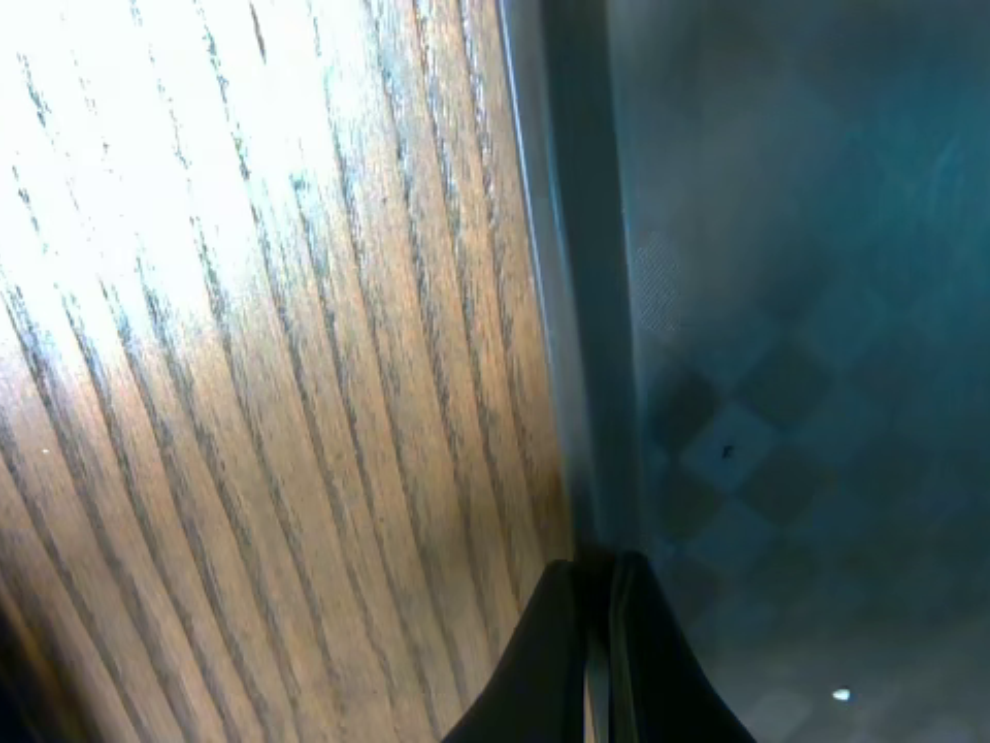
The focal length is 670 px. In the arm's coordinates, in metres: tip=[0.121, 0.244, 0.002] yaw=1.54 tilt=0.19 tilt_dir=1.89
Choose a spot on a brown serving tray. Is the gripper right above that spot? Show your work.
Brown serving tray: at (912, 310)
Where the gripper would land: (558, 547)
Error right in the picture ≈ 0.055 m
Error up in the picture ≈ 0.039 m
Picture right, in the arm's axes = (cos(yaw), sin(yaw)) = (cos(1.54), sin(1.54)) = (0.031, 1.000)
Picture up, in the arm's axes = (-sin(yaw), cos(yaw)) = (-1.000, 0.031)
Move = error right × picture right + error up × picture up = 0.055 × (0.031, 1.000) + 0.039 × (-1.000, 0.031) = (-0.037, 0.056) m
New position = tip + move = (0.121, 0.244) + (-0.037, 0.056) = (0.084, 0.300) m
Length of the move = √((-0.037)² + 0.056²) = 0.067 m
Lined up (within 0.02 m)? 0.067 ≥ 0.02, so no
